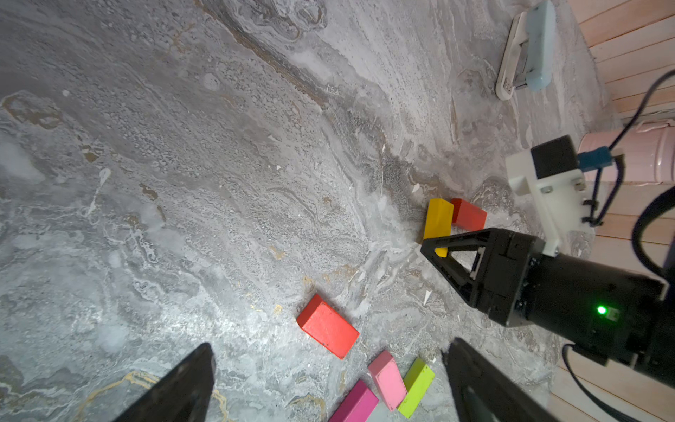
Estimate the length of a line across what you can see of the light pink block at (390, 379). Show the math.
Real size ≈ 3.0 cm
Edges: (377, 386), (400, 375)
Apparent size = √((400 − 377)² + (386 − 375)²) = 25 px
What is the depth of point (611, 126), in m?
0.525
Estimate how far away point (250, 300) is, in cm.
19.4
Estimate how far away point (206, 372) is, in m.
0.084
